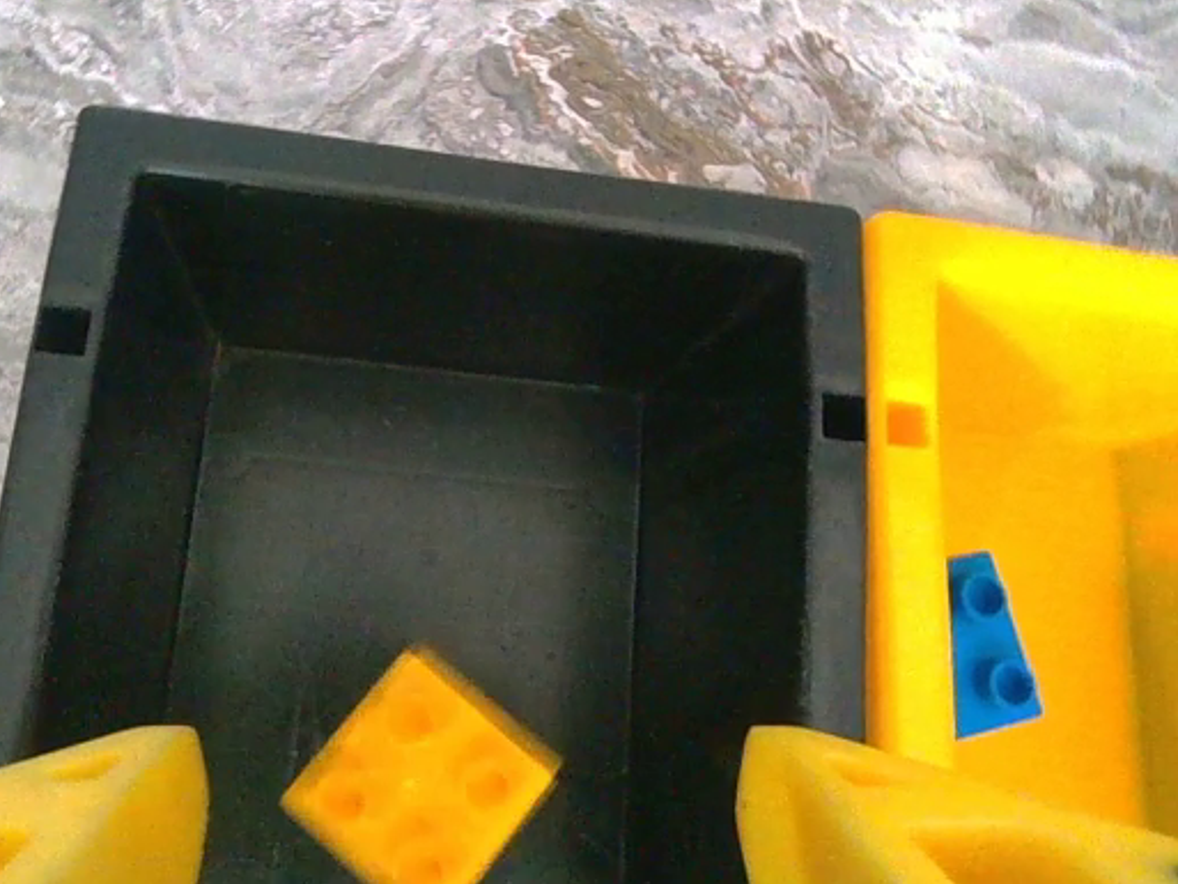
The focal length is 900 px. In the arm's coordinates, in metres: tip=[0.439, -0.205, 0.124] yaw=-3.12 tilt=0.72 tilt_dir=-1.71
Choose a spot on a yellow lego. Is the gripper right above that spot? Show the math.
Yellow lego: at (425, 784)
Where the gripper would land: (421, 740)
Offset right in the image ≈ 0.001 m
Offset up in the image ≈ -0.007 m
Image right, in the arm's axes = (cos(yaw), sin(yaw)) = (cos(-3.12), sin(-3.12)) = (-1.000, -0.022)
Image up, in the arm's axes = (-sin(yaw), cos(yaw)) = (0.022, -1.000)
Move = offset right × image right + offset up × image up = 0.001 × (-1.000, -0.022) + (-0.007) × (0.022, -1.000) = (-0.001, 0.007) m
New position = tip + move = (0.439, -0.205) + (-0.001, 0.007) = (0.438, -0.198) m
Length of the move = √((-0.001)² + 0.007²) = 0.007 m
Lined up (within 0.02 m)? 0.007 < 0.02, so yes
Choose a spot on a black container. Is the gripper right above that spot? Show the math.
Black container: at (363, 402)
Where the gripper would land: (421, 740)
Offset right in the image ≈ -0.010 m
Offset up in the image ≈ 0.070 m
Image right, in the arm's axes = (cos(yaw), sin(yaw)) = (cos(-3.12), sin(-3.12)) = (-1.000, -0.022)
Image up, in the arm's axes = (-sin(yaw), cos(yaw)) = (0.022, -1.000)
Move = offset right × image right + offset up × image up = -0.010 × (-1.000, -0.022) + 0.070 × (0.022, -1.000) = (0.012, -0.070) m
New position = tip + move = (0.439, -0.205) + (0.012, -0.070) = (0.451, -0.275) m
Length of the move = √(0.012² + (-0.070)²) = 0.071 m
Lined up (within 0.02 m)? 0.071 ≥ 0.02, so no
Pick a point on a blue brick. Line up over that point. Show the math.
Blue brick: at (995, 692)
Where the gripper would land: (421, 740)
Offset right in the image ≈ 0.104 m
Offset up in the image ≈ 0.007 m
Image right, in the arm's axes = (cos(yaw), sin(yaw)) = (cos(-3.12), sin(-3.12)) = (-1.000, -0.022)
Image up, in the arm's axes = (-sin(yaw), cos(yaw)) = (0.022, -1.000)
Move = offset right × image right + offset up × image up = 0.104 × (-1.000, -0.022) + 0.007 × (0.022, -1.000) = (-0.104, -0.009) m
New position = tip + move = (0.439, -0.205) + (-0.104, -0.009) = (0.335, -0.214) m
Length of the move = √((-0.104)² + (-0.009)²) = 0.104 m
Lined up before moving (within 0.02 m)? 0.104 ≥ 0.02, so no
